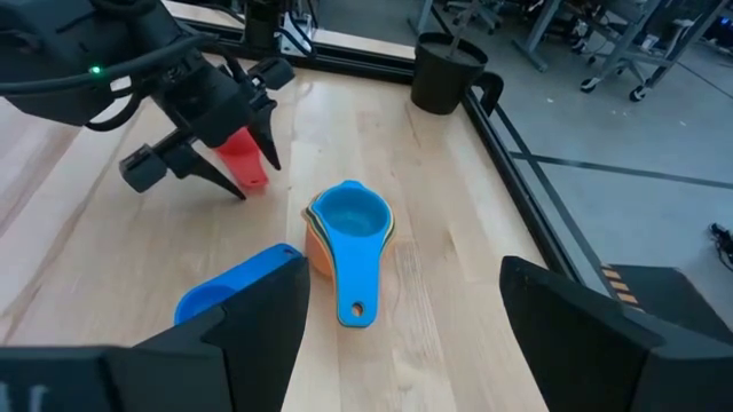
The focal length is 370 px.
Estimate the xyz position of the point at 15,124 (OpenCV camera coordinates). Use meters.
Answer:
(-0.384, -0.092, 0.398)

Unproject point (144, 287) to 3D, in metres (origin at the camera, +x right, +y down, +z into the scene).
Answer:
(-0.186, 0.066, 0.305)

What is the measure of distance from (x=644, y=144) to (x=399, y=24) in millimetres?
2179

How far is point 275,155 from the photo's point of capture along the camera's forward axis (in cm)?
39.6

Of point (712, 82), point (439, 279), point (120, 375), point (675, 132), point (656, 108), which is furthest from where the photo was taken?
point (712, 82)

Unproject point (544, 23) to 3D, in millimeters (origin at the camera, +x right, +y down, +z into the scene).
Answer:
(1610, -1693, 3339)

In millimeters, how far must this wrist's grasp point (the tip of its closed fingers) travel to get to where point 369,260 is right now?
189

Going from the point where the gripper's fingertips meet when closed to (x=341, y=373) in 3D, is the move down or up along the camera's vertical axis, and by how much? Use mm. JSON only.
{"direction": "down", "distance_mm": 113}

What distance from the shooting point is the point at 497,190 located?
512mm

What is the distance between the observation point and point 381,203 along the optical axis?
344 millimetres

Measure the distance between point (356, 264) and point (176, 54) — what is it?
0.707 ft

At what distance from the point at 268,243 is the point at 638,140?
10.852 feet

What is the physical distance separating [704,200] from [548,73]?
161.6cm

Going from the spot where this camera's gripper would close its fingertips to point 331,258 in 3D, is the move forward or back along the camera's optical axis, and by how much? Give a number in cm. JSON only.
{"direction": "forward", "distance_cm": 18.8}

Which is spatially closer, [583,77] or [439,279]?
[439,279]

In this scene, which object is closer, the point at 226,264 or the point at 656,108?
the point at 226,264

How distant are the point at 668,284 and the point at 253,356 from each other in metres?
2.248

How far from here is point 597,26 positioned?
3.275 m

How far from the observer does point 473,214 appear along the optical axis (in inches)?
18.27

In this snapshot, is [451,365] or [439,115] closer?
[451,365]

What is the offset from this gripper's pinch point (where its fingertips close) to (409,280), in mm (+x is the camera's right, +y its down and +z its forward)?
(31, 54, 262)

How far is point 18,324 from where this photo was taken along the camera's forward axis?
0.266m

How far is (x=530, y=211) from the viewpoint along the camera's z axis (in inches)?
18.43

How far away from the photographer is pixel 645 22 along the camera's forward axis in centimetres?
302.1

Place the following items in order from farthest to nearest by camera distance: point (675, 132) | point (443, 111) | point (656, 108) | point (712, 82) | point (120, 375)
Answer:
1. point (712, 82)
2. point (656, 108)
3. point (675, 132)
4. point (443, 111)
5. point (120, 375)

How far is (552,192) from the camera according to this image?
207.7cm

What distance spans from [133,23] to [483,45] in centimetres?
376.9
